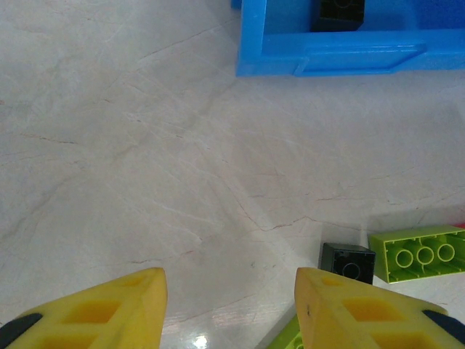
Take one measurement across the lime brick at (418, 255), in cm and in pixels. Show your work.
Real span ≈ 3.5 cm
Edges: (415, 228), (422, 277)
Span in pixels = sqrt((422 - 415)^2 + (277 - 228)^2) = 49 px
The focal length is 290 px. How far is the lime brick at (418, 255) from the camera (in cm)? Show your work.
Depth = focal length * real span / span in pixels = 290 * 3.5 / 49 = 20.7 cm
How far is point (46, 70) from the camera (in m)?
0.210
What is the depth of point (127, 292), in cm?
7.3
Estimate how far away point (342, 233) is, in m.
0.224
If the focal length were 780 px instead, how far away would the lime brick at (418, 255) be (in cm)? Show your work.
Depth = focal length * real span / span in pixels = 780 * 3.5 / 49 = 55.7 cm
